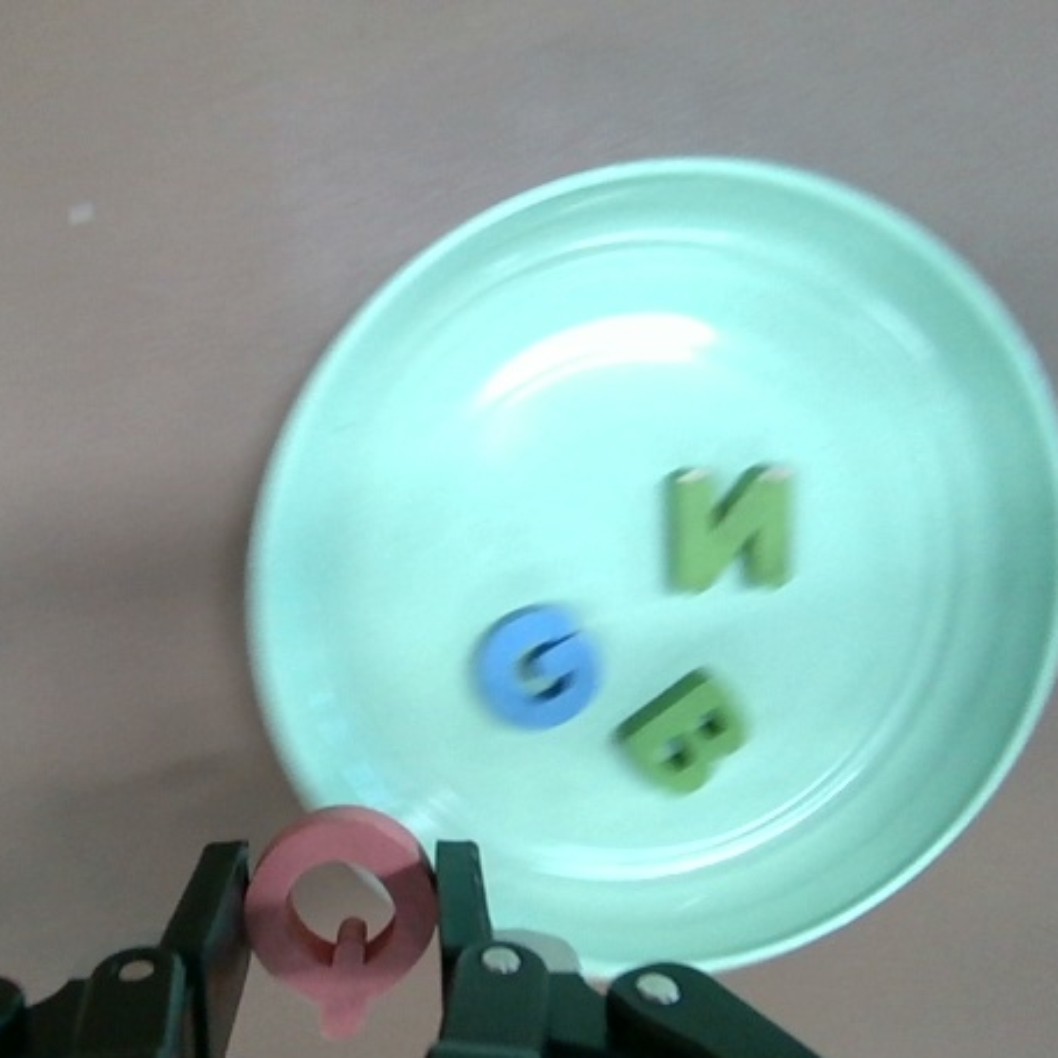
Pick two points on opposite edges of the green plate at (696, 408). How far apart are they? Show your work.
Physical size ≈ 19.5 cm
Edge pixels: (338, 339), (1009, 767)
Size in pixels = √((1009 - 338)² + (767 - 339)²) = 796 px
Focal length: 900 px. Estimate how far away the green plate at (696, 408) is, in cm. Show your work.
Distance = focal length · physical size / size in pixels = 900 · 19.5 / 796 = 22.0 cm
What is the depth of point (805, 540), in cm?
23.4
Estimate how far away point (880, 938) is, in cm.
25.8
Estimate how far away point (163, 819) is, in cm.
24.1
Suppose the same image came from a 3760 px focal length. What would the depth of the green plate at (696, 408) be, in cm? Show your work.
Distance = focal length · physical size / size in pixels = 3760 · 19.5 / 796 = 92.1 cm
